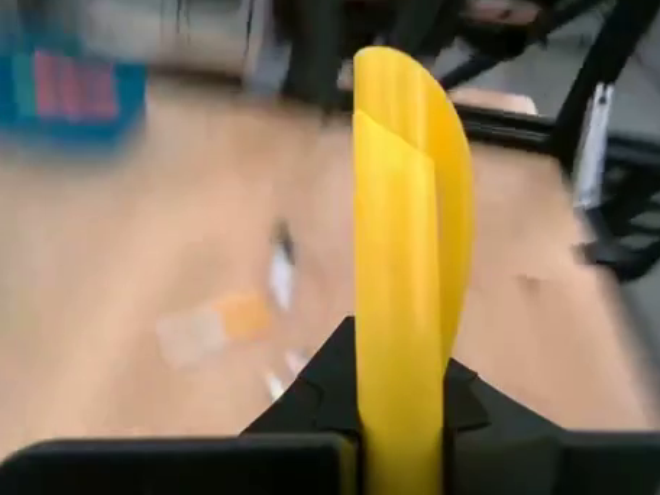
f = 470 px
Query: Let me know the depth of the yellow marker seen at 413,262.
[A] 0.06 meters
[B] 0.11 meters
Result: A
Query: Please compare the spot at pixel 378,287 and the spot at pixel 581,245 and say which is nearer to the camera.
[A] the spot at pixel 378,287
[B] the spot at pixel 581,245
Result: A
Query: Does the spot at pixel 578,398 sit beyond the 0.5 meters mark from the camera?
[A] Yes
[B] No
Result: B
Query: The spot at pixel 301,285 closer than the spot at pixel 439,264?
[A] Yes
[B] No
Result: B
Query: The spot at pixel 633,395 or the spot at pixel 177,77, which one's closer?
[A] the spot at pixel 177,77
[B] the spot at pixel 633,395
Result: B
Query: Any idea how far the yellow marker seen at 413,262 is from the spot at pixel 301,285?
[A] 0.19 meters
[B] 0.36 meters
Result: B
